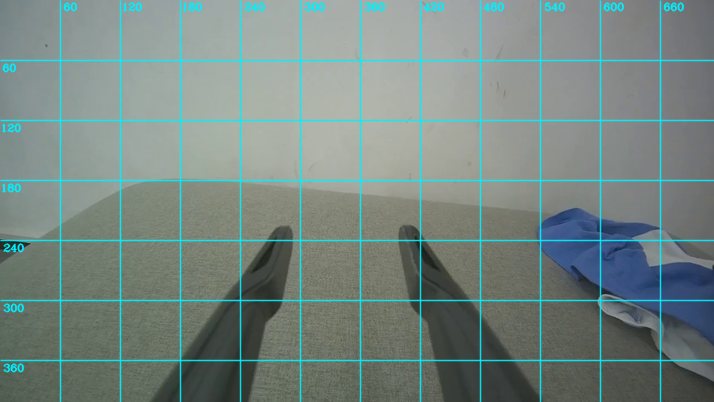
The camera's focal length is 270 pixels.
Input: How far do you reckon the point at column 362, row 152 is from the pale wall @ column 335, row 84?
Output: It comes to 6.0 inches.
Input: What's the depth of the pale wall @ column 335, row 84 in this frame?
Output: 21.6 inches from the camera.
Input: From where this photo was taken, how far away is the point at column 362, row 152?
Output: The point at column 362, row 152 sits about 24.2 inches away.
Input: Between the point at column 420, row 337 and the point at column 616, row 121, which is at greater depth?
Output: Looks like the point at column 616, row 121.
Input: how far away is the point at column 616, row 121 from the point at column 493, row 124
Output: 10.5 inches
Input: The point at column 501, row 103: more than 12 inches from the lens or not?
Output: yes
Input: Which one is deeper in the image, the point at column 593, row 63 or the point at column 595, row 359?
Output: The point at column 593, row 63 lies farther out.
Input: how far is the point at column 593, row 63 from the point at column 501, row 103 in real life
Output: Around 7.3 inches, point to point.
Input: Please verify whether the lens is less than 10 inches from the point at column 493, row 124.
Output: no
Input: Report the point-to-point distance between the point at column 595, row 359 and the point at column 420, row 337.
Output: The distance is about 6.3 inches.
